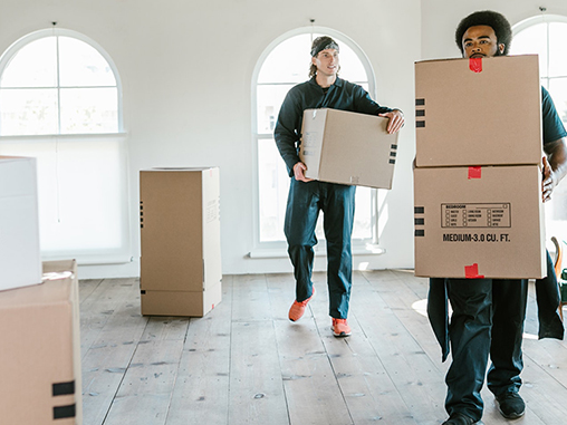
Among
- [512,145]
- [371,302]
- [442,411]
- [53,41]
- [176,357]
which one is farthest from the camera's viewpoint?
[53,41]

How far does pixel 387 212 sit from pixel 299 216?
6.42 ft

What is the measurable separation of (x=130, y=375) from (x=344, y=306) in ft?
3.91

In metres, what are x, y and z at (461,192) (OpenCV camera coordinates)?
(0.55, -0.06, 2.09)

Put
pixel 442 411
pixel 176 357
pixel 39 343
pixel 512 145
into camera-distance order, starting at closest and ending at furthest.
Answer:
pixel 39 343 → pixel 512 145 → pixel 442 411 → pixel 176 357

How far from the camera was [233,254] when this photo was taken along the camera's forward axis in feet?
17.2

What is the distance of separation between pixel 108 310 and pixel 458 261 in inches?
102

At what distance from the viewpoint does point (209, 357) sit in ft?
10.4

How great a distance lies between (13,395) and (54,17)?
14.6ft

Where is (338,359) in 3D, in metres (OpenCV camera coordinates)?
(0.26, 0.69, 3.12)

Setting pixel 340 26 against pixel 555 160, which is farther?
pixel 340 26

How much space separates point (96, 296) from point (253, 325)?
4.42ft

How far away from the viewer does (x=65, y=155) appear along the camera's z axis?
5054 millimetres

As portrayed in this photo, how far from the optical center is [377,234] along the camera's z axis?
538 centimetres

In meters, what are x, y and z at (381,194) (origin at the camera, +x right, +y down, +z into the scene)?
(0.78, -0.14, 5.35)

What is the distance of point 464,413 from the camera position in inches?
89.2

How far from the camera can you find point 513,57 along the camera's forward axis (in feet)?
6.74

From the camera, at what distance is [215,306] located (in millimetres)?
4164

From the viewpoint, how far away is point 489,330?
227 centimetres

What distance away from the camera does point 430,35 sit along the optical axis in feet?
17.0

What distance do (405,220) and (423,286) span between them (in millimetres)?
775

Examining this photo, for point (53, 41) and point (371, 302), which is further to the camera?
point (53, 41)

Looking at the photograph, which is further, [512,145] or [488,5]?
[488,5]
